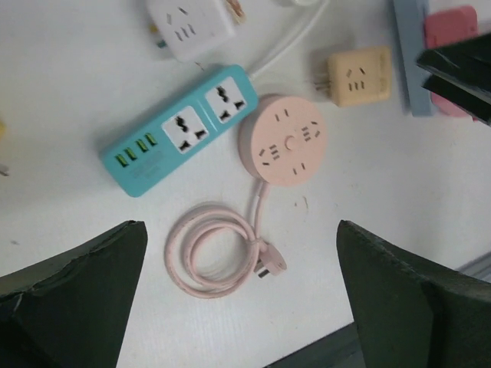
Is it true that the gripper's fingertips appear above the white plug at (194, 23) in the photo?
No.

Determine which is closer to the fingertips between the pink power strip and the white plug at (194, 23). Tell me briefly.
The white plug.

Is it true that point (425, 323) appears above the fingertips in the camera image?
No.

